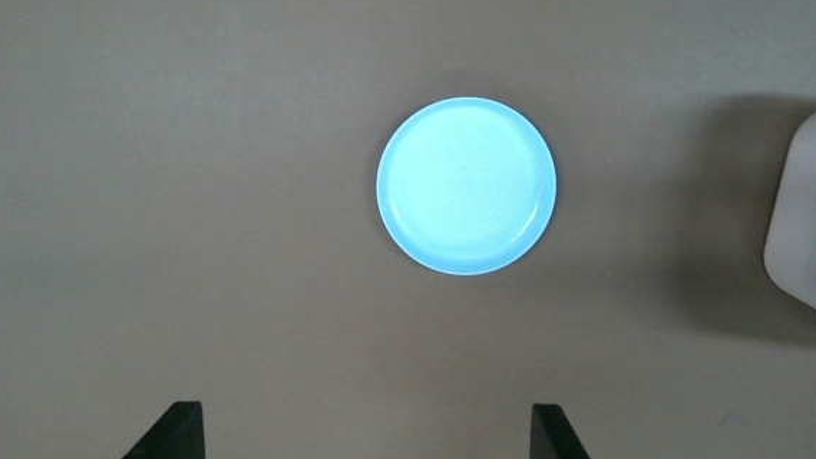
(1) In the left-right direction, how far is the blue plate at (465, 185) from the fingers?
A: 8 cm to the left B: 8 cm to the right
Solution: B
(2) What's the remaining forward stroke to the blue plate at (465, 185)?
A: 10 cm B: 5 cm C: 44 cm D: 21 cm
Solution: C
